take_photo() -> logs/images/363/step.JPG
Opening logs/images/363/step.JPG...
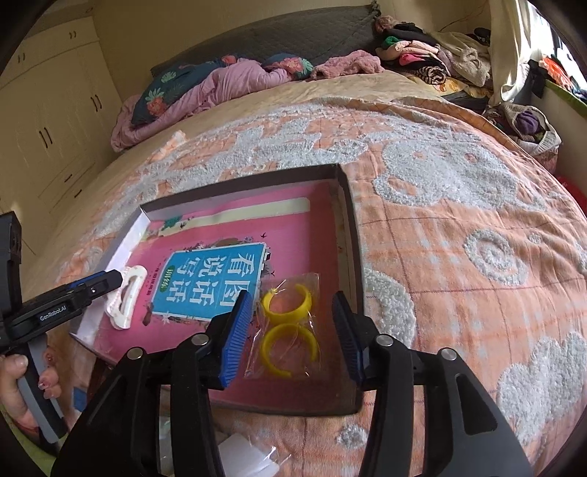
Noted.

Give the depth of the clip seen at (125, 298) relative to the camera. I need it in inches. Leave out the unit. 7.4
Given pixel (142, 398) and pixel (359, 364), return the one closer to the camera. pixel (142, 398)
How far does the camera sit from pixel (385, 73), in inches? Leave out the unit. 35.2
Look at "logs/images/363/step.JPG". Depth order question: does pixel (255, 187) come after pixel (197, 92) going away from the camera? Nope
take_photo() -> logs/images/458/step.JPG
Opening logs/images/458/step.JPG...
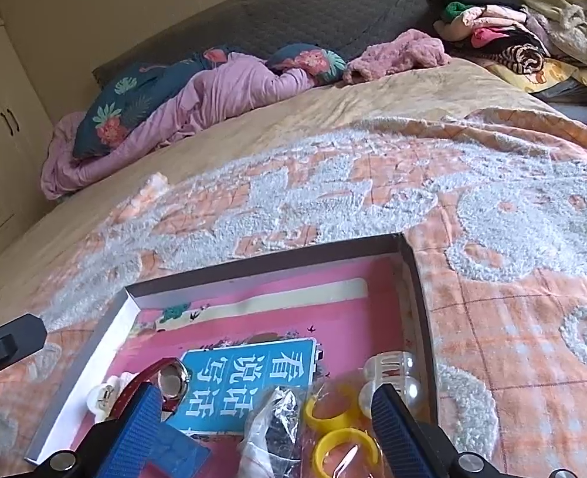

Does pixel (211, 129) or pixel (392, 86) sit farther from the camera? pixel (211, 129)
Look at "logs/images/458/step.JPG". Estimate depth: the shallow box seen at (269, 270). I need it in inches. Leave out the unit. 13.4
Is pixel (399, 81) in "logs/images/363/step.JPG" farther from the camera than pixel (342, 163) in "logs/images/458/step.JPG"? Yep
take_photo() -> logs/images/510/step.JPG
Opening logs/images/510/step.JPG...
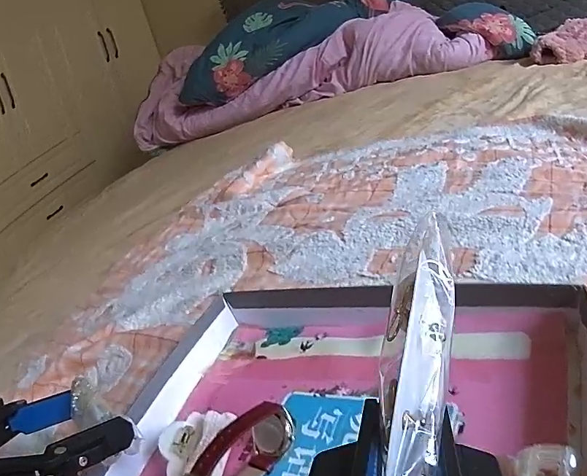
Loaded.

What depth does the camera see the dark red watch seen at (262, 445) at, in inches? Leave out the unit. 10.5
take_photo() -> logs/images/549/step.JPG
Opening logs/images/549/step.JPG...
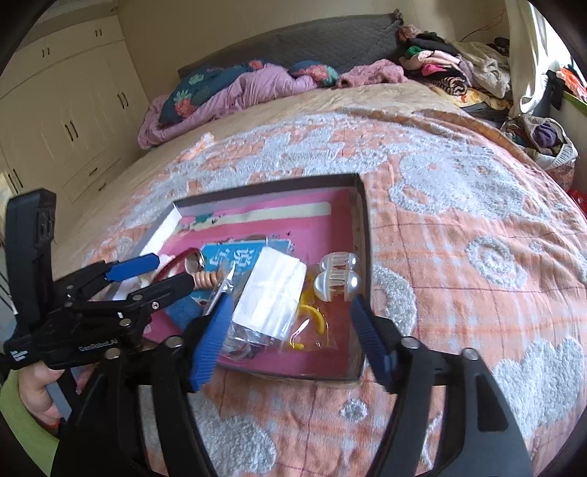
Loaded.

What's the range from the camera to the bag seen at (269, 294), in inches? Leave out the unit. 6.2
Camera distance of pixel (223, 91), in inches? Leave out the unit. 46.7
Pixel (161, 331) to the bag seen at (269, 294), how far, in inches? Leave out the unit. 5.8
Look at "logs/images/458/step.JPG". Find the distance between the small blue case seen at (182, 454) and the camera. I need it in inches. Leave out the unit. 7.4
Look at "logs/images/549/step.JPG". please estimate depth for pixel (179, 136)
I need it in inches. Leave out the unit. 51.7
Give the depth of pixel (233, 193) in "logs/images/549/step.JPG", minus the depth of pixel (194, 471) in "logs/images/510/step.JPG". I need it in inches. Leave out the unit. 3.9
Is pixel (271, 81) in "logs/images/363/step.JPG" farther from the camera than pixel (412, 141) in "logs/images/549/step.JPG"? Yep
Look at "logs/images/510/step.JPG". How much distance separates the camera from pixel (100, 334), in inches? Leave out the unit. 19.8
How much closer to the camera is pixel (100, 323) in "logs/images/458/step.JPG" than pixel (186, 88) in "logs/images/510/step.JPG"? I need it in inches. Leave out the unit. 48.4
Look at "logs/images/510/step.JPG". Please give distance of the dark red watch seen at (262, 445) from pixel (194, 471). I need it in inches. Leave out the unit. 2.3
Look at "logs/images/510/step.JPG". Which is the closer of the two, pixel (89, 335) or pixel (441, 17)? pixel (89, 335)
